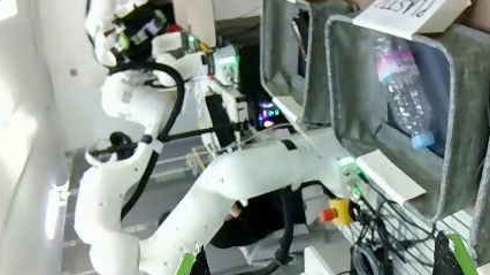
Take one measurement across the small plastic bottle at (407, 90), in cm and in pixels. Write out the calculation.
Actual span ≈ 5.4 cm
Opposite edges: (388, 99), (422, 85)
Span in the image = √((422 - 388)² + (99 - 85)²) = 37 px
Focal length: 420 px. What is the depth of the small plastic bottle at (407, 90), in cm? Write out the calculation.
Depth = focal length · actual span / span in the image = 420 · 5.4 / 37 = 61.3 cm
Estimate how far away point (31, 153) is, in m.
3.890
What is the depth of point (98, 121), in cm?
551.1
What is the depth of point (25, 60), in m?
4.102
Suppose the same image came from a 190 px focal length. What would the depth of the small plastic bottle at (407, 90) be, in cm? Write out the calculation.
Depth = focal length · actual span / span in the image = 190 · 5.4 / 37 = 27.7 cm
